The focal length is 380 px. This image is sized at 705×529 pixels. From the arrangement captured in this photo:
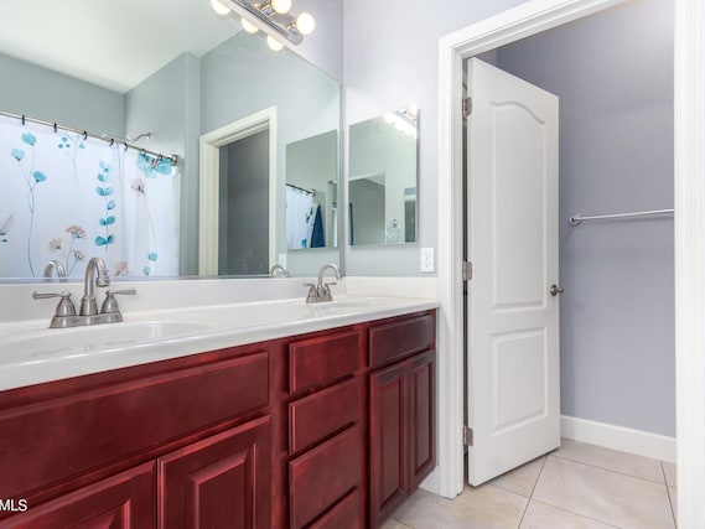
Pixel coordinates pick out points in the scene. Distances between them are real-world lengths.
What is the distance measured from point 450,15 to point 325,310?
143 cm

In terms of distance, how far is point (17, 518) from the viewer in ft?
1.70

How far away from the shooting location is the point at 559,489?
68.6 inches

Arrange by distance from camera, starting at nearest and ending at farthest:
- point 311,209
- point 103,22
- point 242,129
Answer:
1. point 103,22
2. point 242,129
3. point 311,209

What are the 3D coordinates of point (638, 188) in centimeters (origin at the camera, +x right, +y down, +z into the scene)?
(156, -41, 214)

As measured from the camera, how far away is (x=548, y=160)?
2.09 metres

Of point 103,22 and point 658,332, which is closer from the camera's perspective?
point 103,22

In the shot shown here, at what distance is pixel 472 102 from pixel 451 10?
410mm

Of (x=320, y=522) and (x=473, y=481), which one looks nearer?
(x=320, y=522)

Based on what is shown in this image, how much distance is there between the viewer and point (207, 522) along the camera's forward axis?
75cm

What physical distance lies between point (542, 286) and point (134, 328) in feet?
6.22

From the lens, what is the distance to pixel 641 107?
84.2 inches

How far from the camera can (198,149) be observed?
1.41 meters

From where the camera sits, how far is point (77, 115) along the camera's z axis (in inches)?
43.3

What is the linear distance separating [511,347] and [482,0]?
5.13ft

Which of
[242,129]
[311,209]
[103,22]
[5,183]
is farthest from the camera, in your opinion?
[311,209]

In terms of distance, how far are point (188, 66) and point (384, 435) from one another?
4.94 feet

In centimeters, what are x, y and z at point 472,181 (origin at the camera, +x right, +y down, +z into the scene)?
(54, -38, 174)

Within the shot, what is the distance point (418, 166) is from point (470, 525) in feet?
5.01

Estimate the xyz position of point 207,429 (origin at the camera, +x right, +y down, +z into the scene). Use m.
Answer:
(-0.30, 0.34, 0.76)

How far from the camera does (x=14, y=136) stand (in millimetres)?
978

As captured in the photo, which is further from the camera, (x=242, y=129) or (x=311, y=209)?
(x=311, y=209)

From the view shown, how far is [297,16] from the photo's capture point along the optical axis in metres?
1.76
